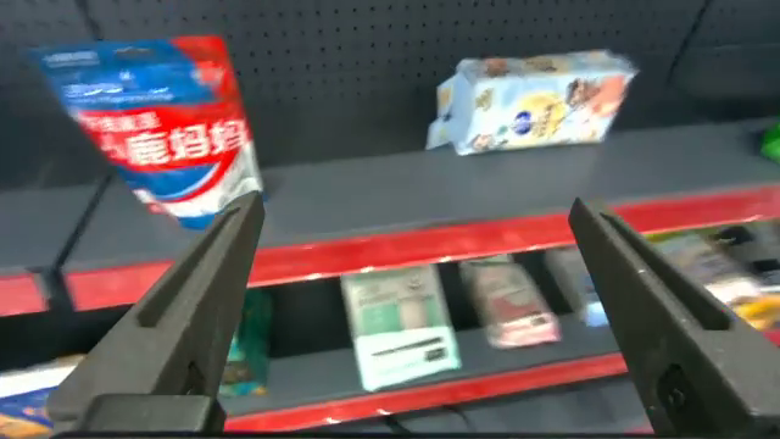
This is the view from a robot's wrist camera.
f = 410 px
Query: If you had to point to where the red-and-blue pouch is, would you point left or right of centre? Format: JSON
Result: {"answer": "left"}
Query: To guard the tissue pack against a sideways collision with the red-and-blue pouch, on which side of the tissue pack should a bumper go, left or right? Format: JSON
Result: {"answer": "left"}
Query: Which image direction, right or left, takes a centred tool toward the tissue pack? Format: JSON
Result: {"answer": "right"}
